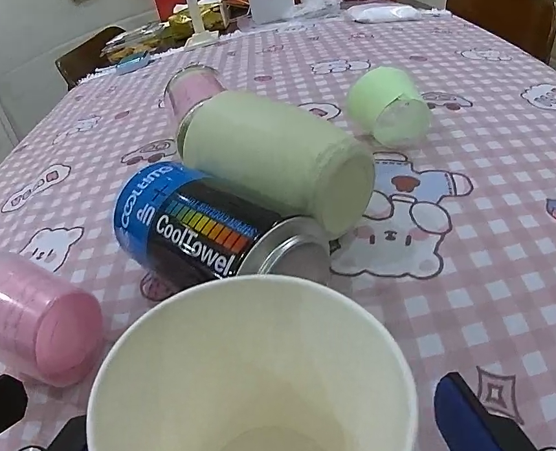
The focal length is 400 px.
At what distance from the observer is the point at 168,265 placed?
180 mm

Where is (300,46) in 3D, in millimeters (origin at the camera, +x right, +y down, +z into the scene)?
(34, -297, 613)

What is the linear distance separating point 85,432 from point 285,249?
10.2 centimetres

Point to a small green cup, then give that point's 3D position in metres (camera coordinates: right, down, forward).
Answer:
(389, 104), at (0.081, -0.091, 0.280)

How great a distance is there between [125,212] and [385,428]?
173 mm

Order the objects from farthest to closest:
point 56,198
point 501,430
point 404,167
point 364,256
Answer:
point 56,198
point 404,167
point 364,256
point 501,430

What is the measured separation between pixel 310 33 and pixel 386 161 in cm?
49.0

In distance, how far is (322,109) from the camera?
39.4 centimetres

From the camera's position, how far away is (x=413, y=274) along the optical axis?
0.687 ft

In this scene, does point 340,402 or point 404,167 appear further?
point 404,167

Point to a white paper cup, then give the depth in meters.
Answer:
(253, 424), 0.130 meters

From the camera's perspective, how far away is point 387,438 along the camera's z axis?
0.283 feet

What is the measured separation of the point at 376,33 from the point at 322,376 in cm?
65.5

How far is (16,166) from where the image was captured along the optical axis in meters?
0.478

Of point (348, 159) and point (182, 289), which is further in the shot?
point (348, 159)

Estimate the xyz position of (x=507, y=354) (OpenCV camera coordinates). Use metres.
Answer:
(0.109, 0.059, 0.160)

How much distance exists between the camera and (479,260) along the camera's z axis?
0.681 ft

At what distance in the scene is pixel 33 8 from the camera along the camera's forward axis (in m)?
1.076

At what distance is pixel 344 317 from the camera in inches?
4.03
